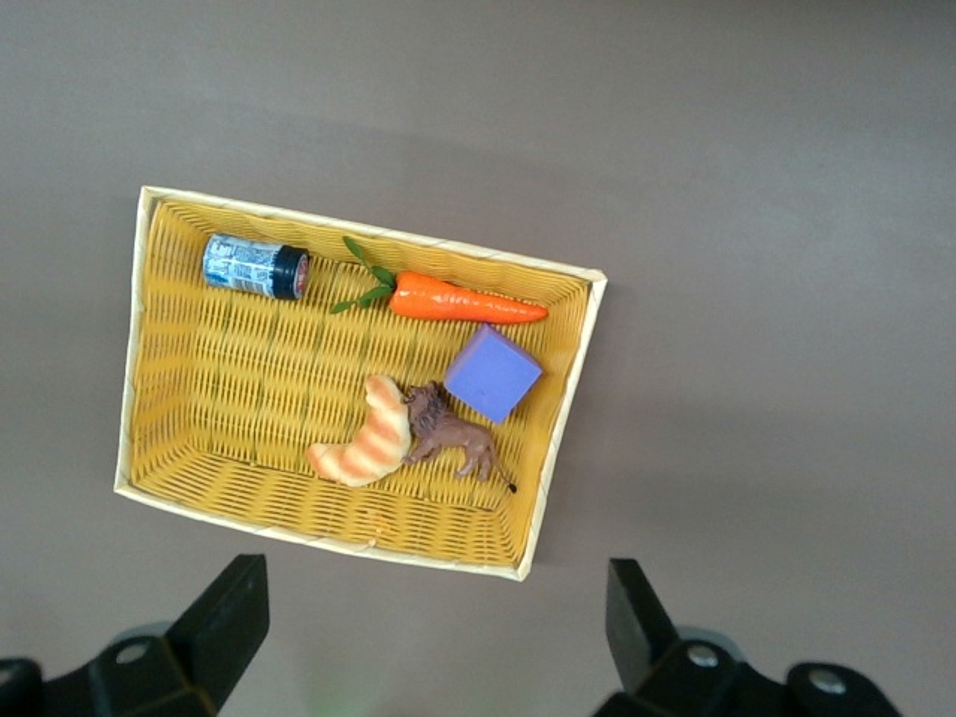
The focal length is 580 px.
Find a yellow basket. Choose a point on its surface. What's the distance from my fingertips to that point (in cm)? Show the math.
Where the fingertips would meet: pixel (443, 571), depth: about 16.4 cm
Yellow basket: pixel (241, 380), depth: about 56.5 cm
Ahead = object depth - fingertip depth = 56.5 - 16.4 = 40.1 cm
Right of the fingertips: about -22.5 cm
Down from the fingertips: about -4.1 cm
Total distance = sqrt(ahead^2 + right^2 + down^2) = sqrt(40.1^2 + (-22.5)^2 + (-4.1)^2) = 46.2 cm
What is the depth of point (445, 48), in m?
0.514
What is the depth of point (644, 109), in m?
0.523
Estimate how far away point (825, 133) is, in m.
0.526
